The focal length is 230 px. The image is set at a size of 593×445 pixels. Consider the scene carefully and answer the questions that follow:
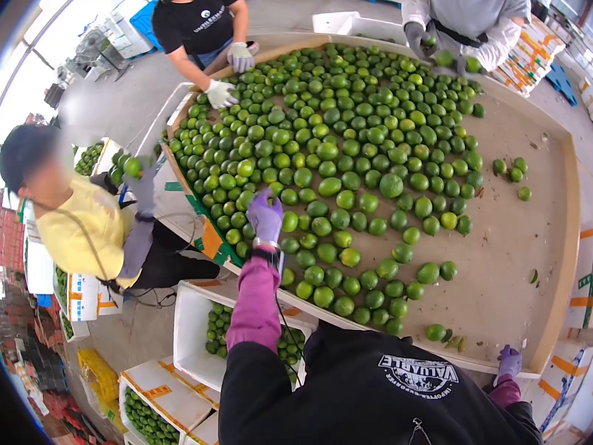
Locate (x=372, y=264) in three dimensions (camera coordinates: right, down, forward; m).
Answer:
(0.212, 0.119, 0.613)

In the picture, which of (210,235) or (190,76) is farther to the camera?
(190,76)

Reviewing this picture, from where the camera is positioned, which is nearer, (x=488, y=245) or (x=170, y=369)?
(x=488, y=245)

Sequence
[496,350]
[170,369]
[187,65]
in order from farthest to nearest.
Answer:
[170,369] > [187,65] > [496,350]

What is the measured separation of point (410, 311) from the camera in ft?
1.783

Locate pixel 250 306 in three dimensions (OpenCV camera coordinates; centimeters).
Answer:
(-8.8, 15.7, 40.2)

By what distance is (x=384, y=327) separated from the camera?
53.4 cm

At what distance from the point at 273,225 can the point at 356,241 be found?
0.253m

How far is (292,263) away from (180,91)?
4.273 ft

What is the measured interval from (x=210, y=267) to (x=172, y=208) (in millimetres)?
968

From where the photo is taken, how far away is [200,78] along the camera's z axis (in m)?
0.748

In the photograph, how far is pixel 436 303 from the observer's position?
527mm

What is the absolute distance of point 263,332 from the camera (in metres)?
0.357

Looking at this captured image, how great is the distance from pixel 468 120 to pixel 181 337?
1461 millimetres

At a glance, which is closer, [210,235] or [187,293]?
[210,235]

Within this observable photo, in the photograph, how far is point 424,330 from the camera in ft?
1.702

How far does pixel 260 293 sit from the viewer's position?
429 millimetres

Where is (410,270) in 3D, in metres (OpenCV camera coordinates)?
(0.319, 0.139, 0.579)

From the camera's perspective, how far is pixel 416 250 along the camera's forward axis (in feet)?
1.907

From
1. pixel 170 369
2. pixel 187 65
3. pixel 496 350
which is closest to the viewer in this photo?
pixel 496 350

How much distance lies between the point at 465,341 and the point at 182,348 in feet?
3.624

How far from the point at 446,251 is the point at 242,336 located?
0.574 m

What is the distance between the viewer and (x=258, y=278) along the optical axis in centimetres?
44.0
